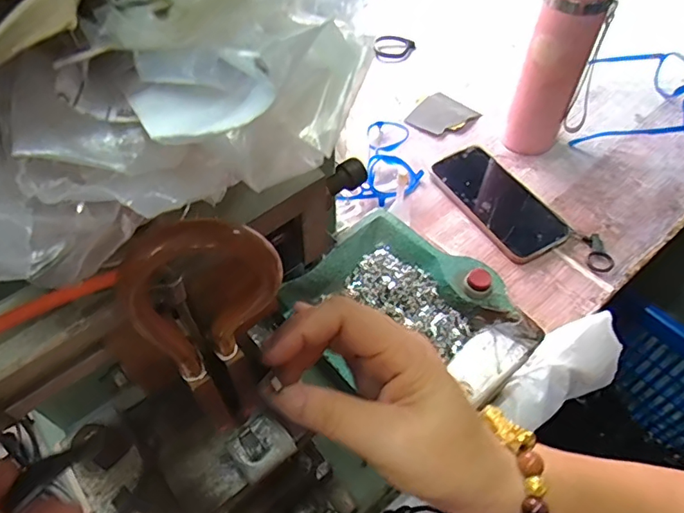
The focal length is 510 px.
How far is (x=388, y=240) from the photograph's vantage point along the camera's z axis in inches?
19.06

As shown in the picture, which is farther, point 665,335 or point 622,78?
point 665,335

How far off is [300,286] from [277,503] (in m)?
0.192

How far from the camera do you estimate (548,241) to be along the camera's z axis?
1.828ft

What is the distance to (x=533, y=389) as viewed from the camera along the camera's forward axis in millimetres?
454

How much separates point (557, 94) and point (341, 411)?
1.598 ft

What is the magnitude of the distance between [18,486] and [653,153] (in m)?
0.719

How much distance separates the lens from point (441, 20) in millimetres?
1220

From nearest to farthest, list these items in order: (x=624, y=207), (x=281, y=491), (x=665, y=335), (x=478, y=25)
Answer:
(x=281, y=491) < (x=624, y=207) < (x=665, y=335) < (x=478, y=25)

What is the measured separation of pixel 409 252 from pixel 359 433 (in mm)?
262

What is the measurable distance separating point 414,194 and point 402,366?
39.6 centimetres

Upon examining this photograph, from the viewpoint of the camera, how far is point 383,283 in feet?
1.493

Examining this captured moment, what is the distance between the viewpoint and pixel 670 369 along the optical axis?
0.930 metres

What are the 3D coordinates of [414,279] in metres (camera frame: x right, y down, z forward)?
(0.064, 0.020, 0.459)

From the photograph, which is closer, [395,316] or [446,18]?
[395,316]

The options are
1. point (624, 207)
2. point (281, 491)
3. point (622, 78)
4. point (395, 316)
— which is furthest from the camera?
point (622, 78)

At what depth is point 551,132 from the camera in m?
0.614

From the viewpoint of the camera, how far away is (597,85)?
28.15 inches

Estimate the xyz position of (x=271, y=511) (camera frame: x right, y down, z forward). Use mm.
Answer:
(-42, 150, 298)

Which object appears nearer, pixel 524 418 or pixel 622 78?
pixel 524 418

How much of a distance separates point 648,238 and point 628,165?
0.376ft

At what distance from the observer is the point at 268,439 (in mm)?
252

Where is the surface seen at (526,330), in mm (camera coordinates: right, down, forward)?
(147, 59, 420)
